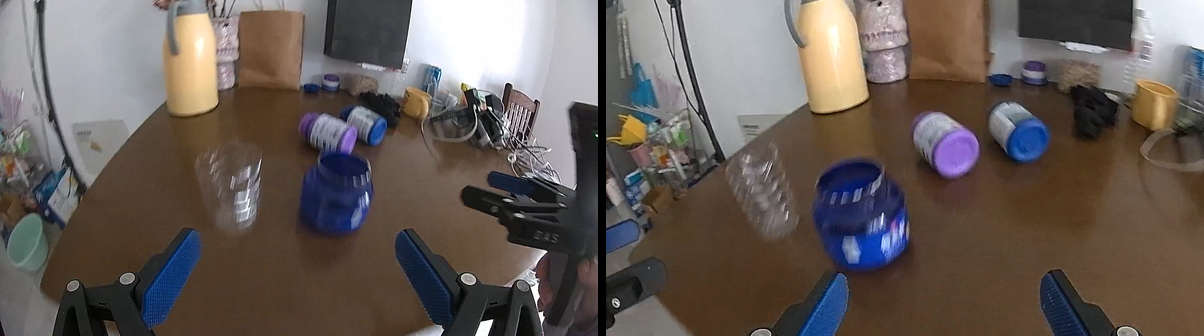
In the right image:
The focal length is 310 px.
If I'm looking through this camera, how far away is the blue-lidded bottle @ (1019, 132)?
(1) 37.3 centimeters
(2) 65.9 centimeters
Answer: 1
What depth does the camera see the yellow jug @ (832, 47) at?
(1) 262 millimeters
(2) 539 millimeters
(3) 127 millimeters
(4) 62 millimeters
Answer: 2
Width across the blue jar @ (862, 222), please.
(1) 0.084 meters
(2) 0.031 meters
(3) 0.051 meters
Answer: 1
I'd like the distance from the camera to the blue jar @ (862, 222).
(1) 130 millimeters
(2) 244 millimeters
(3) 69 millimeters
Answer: 2
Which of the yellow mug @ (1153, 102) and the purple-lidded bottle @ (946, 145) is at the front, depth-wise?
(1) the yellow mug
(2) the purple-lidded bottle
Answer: 2
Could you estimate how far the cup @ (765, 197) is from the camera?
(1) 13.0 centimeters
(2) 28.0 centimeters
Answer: 2
